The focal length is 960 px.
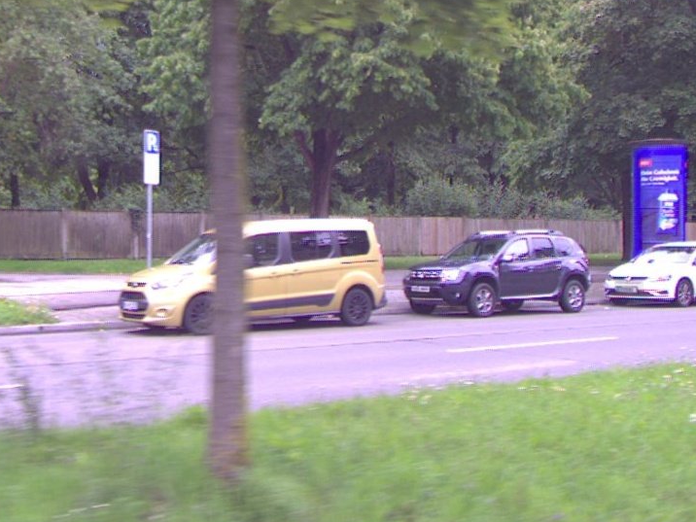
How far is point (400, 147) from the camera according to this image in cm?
6972

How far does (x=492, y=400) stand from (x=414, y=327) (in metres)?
8.00

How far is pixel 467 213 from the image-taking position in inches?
1956

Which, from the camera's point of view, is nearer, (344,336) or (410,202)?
(344,336)

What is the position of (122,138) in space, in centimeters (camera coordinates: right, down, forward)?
(-935, -490, 3872)

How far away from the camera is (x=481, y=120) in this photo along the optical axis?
86.2 ft

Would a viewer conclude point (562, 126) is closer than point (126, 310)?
No

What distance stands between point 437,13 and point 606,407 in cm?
305

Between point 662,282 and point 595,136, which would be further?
point 595,136

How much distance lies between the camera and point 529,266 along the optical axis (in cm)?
2014

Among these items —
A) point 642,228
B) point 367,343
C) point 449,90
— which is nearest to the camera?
point 367,343

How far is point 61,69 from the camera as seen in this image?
24.7 metres

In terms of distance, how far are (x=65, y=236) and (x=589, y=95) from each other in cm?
1910

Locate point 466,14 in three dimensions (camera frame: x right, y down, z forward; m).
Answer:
(0.57, -1.18, 4.84)

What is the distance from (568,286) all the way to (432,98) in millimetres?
5686

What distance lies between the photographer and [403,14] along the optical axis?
15.0 feet

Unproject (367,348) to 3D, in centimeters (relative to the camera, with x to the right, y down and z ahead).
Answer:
(20, 101, 1175)

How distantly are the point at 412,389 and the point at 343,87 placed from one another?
16462 mm

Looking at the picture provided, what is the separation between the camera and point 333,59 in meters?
23.1

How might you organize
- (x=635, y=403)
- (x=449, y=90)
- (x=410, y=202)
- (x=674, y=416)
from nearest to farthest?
(x=674, y=416)
(x=635, y=403)
(x=449, y=90)
(x=410, y=202)

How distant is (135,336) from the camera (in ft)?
42.9

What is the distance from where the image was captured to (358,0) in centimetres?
475

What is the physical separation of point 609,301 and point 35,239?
70.5ft
